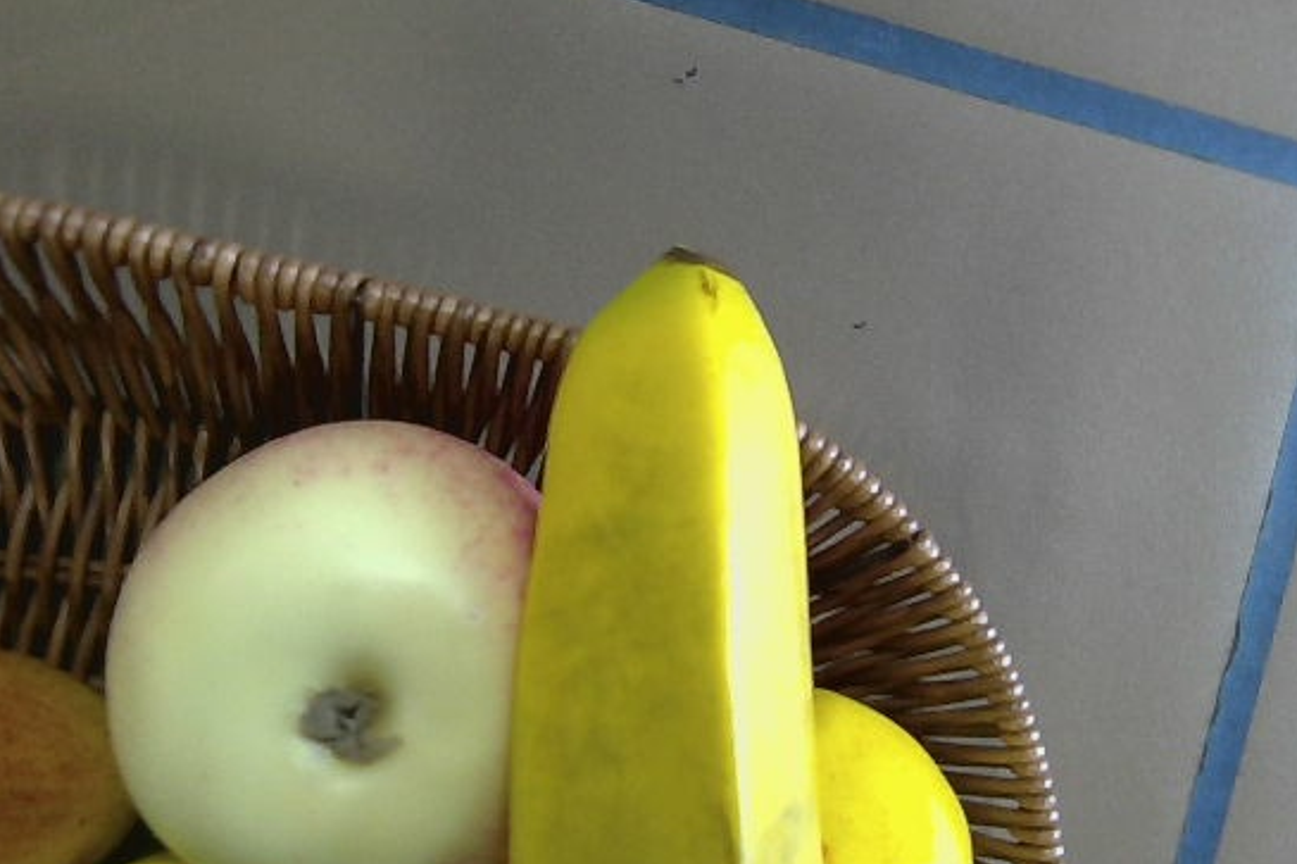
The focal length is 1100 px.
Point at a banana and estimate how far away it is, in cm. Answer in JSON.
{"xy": [667, 858], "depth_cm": 13.7}
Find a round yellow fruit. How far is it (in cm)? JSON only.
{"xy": [888, 810], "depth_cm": 17.9}
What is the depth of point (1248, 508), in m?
0.257
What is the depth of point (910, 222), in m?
0.242
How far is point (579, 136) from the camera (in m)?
0.232
